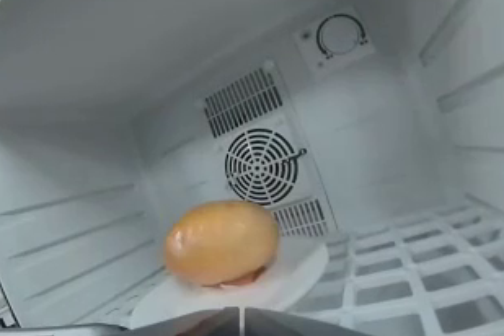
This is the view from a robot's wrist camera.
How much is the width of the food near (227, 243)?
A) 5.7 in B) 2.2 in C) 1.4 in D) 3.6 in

B)

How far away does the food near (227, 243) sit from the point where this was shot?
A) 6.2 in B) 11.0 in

A)

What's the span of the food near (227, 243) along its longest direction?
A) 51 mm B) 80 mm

B)

